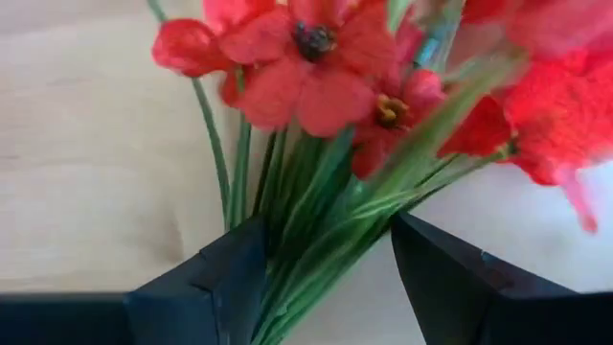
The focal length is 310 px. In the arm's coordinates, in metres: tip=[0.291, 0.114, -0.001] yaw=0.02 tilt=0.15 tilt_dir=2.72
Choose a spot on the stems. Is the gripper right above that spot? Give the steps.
Stems: at (321, 250)
Spot straight below the gripper: (335, 222)
Offset right in the picture: about -0.003 m
Offset up in the picture: about -0.005 m
Picture right, in the arm's axes = (cos(yaw), sin(yaw)) = (cos(0.02), sin(0.02)) = (1.000, 0.020)
Picture up, in the arm's axes = (-sin(yaw), cos(yaw)) = (-0.020, 1.000)
Move = offset right * picture right + offset up * picture up = -0.003 * (1.000, 0.020) + (-0.005) * (-0.020, 1.000) = (-0.003, -0.005) m
Goal = tip + move = (0.291, 0.114) + (-0.003, -0.005) = (0.288, 0.109) m
Distance to move = sqrt((-0.003)^2 + (-0.005)^2) = 0.006 m
Lined up (within 0.02 m)? 0.006 < 0.02, so yes
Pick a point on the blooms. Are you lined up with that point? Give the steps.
Blooms: at (330, 98)
Spot straight below the gripper: (335, 222)
Offset right in the picture: about -0.001 m
Offset up in the picture: about 0.044 m
Picture right, in the arm's axes = (cos(yaw), sin(yaw)) = (cos(0.02), sin(0.02)) = (1.000, 0.020)
Picture up, in the arm's axes = (-sin(yaw), cos(yaw)) = (-0.020, 1.000)
Move = offset right * picture right + offset up * picture up = -0.001 * (1.000, 0.020) + 0.044 * (-0.020, 1.000) = (-0.002, 0.044) m
Goal = tip + move = (0.291, 0.114) + (-0.002, 0.044) = (0.289, 0.158) m
Distance to move = sqrt((-0.002)^2 + 0.044^2) = 0.044 m
Lined up (within 0.02 m)? 0.044 >= 0.02, so no
